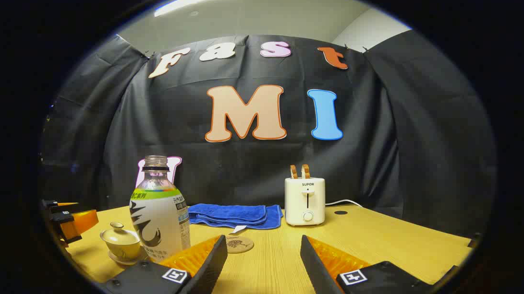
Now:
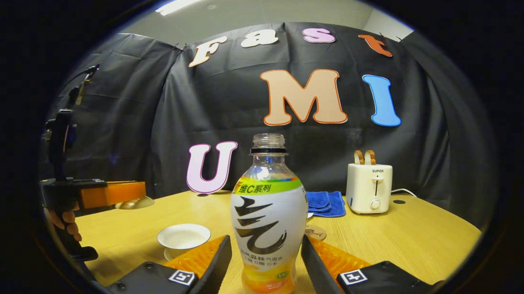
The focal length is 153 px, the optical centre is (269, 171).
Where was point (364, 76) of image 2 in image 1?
[309, 91]
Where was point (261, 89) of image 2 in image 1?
[207, 105]
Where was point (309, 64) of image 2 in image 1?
[256, 80]
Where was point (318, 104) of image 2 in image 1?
[258, 120]
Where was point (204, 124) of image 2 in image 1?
[153, 139]
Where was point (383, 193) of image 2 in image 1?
[315, 205]
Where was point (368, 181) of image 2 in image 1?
[298, 194]
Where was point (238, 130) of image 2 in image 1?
[183, 145]
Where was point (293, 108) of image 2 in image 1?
[233, 124]
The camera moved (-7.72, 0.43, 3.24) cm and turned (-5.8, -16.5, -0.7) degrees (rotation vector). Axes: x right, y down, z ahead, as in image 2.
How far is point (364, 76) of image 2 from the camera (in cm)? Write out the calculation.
In image 1: (309, 91)
Lens distortion: too large to triangulate
Depth by eye ≈ 50.5 cm
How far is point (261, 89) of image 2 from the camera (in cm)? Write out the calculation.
In image 1: (207, 105)
Lens distortion: too large to triangulate
Depth by eye ≈ 65.4 cm
